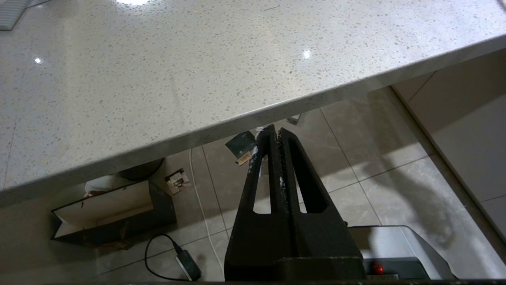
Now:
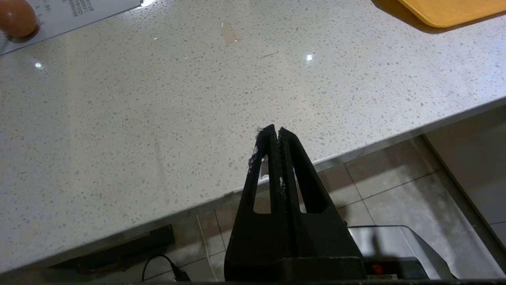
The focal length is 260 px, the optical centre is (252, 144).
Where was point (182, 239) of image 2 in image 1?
[183, 219]
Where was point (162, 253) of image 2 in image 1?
[164, 232]
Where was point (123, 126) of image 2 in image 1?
[141, 65]
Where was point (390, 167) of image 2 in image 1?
[384, 152]
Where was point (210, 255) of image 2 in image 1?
[211, 234]
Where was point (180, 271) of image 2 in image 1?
[182, 249]
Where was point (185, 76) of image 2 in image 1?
[196, 25]
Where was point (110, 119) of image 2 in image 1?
[130, 59]
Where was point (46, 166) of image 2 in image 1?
[73, 97]
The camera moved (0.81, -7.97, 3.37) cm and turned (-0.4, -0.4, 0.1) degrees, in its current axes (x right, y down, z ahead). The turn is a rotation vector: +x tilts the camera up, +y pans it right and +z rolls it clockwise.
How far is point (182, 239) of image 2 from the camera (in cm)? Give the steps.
Same point in image 1: (183, 219)
Lens distortion: small
Without the rotation = (183, 219) rotated by (0.4, 0.4, -0.1) degrees = (185, 217)
Disparity in y = 217 - 239 = -22 px
Pixels from centre = 217 - 144 = 73 px
Depth = (focal length × move down - pixels from centre × move ahead) / disparity = (260 × (-7.97) - 73 × 3.37) / (-22) = (-2072.2 - 246.01) / (-22) = -2318.21 / (-22) = 105.4 cm
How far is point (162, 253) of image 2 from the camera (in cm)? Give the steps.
Same point in image 1: (164, 232)
Lens distortion: small
Without the rotation = (164, 232) rotated by (0.4, 0.4, -0.1) degrees = (166, 230)
Disparity in y = 230 - 253 = -23 px
Pixels from centre = 230 - 144 = 86 px
Depth = (focal length × move down - pixels from centre × move ahead) / disparity = (260 × (-7.97) - 86 × 3.37) / (-23) = (-2072.2 - 289.82) / (-23) = -2362.02 / (-23) = 102.7 cm
